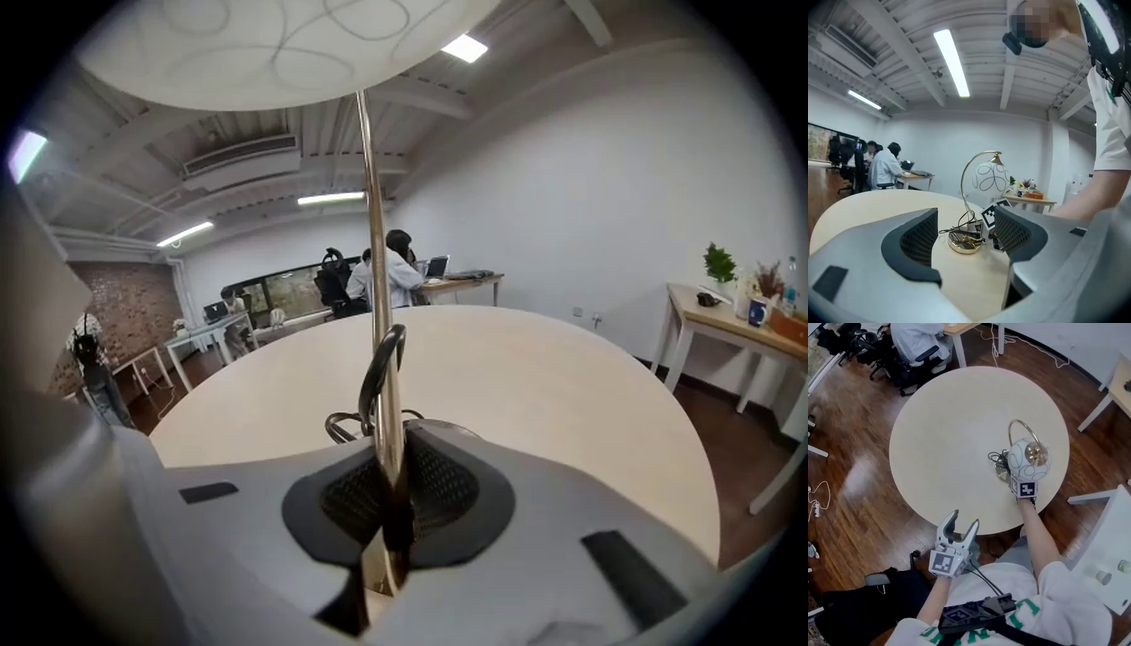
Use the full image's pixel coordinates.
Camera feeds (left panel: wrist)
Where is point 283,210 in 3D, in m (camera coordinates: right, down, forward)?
(-2.630, -2.471, 3.298)

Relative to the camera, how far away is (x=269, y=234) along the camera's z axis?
360.9 cm

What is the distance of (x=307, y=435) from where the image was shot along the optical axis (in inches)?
9.35

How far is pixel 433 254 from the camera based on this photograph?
130.80 inches

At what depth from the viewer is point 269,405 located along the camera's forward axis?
30.4 cm

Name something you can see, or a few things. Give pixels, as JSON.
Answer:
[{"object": "black cable", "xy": [375, 367]}]

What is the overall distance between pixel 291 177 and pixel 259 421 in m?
3.558

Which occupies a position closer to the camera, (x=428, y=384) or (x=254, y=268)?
(x=428, y=384)

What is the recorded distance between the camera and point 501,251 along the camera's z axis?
6.870 ft

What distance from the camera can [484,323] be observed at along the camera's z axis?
515mm

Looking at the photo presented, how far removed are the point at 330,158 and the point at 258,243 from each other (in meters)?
2.620

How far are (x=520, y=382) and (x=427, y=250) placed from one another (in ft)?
11.595

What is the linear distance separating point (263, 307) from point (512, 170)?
18.170ft

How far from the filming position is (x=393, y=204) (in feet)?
13.221

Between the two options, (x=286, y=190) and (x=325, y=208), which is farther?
(x=325, y=208)

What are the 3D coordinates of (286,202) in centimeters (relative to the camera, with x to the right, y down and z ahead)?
(-259.0, -264.9, 328.2)

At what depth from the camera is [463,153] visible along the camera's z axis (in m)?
1.962
